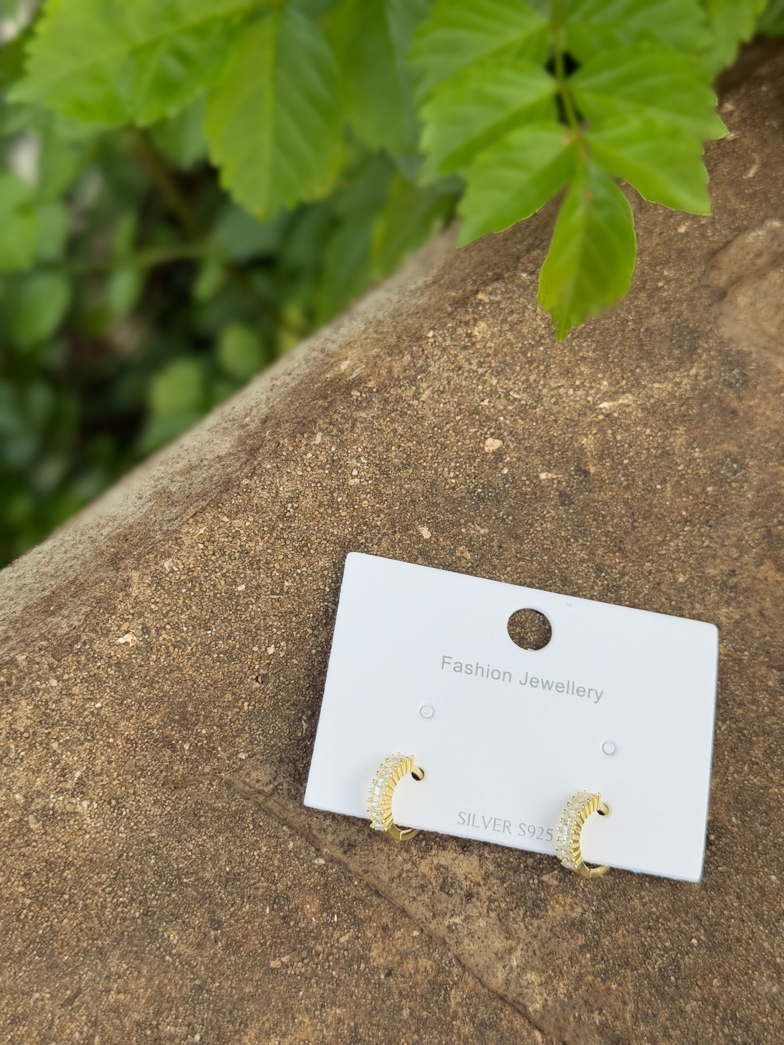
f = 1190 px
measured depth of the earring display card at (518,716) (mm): 210
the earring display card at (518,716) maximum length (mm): 70
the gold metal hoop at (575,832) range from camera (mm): 200
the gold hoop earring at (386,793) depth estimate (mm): 199
